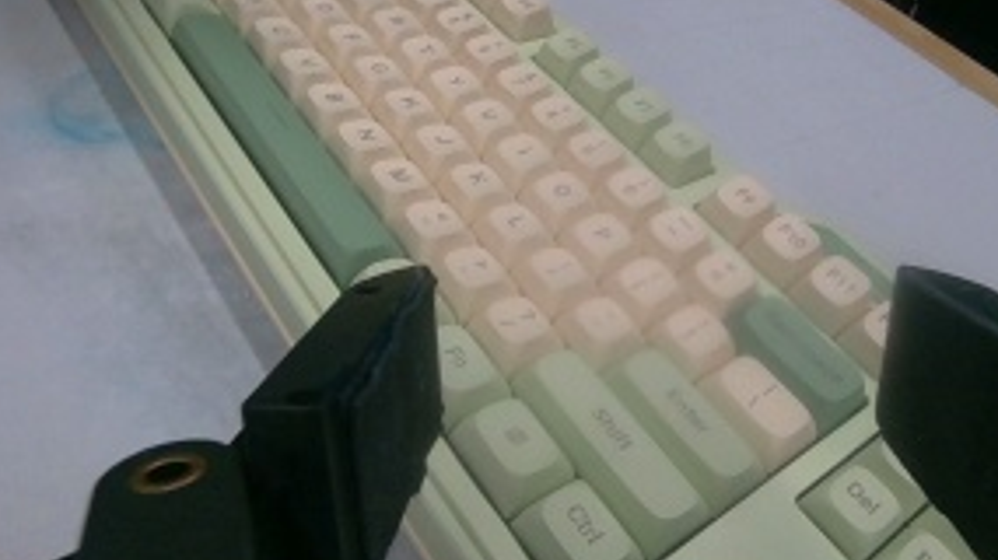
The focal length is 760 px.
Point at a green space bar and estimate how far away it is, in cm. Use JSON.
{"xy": [348, 236], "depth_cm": 18.5}
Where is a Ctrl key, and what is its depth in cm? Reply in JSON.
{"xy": [572, 537], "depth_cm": 14.7}
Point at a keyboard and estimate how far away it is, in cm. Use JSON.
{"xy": [698, 558], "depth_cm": 15.6}
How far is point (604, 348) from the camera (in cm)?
18.0
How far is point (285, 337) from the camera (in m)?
0.190
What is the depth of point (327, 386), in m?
0.070
